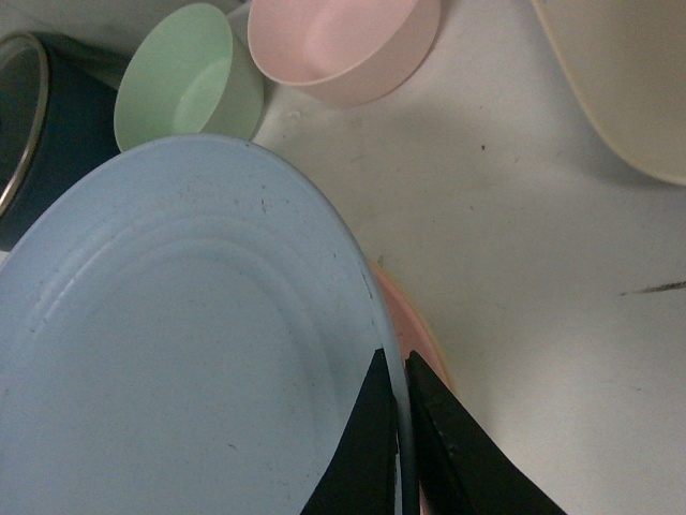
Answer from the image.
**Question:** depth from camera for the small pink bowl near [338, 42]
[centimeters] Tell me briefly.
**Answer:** I'd estimate 27.0 cm.

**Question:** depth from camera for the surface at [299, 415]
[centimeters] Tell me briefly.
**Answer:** I'd estimate 12.9 cm.

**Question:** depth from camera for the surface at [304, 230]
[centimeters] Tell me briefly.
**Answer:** I'd estimate 14.1 cm.

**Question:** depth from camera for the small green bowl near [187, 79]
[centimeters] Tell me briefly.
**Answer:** I'd estimate 33.1 cm.

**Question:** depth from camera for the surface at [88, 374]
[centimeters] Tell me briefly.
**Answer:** I'd estimate 16.7 cm.

